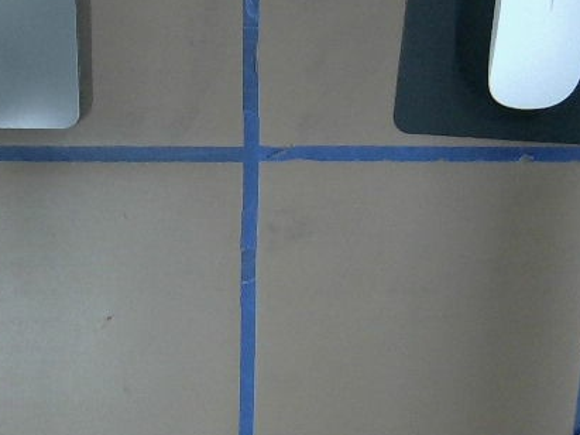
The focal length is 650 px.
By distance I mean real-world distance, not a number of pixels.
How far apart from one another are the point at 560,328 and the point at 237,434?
0.235 meters

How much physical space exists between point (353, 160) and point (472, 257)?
105mm

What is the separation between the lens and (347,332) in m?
0.448

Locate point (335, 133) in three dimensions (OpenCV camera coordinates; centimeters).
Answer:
(2.8, -5.4, 42.1)

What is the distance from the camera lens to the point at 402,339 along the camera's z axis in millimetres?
453

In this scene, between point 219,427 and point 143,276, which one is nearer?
point 143,276

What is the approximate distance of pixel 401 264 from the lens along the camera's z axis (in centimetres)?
44.3

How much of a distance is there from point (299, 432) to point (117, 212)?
200 millimetres

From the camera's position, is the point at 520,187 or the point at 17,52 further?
the point at 520,187

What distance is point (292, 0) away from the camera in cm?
40.1

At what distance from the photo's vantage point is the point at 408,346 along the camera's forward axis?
0.455 metres

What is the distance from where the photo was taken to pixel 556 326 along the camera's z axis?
46.3 cm

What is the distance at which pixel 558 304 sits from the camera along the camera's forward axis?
0.460m

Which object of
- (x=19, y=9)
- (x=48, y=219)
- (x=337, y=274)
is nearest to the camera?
(x=19, y=9)

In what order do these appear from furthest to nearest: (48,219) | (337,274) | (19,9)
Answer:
(337,274)
(48,219)
(19,9)

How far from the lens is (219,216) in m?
0.423

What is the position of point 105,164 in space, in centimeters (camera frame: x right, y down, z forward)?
(-11.8, -3.4, 40.8)

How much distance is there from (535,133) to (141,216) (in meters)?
0.259

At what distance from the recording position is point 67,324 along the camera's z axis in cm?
42.6

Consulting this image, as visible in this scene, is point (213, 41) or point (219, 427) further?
point (219, 427)

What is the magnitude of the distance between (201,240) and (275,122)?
91 mm

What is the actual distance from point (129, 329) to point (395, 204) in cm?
19.6

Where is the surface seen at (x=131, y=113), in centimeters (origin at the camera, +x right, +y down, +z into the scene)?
(-9.9, -6.5, 40.4)
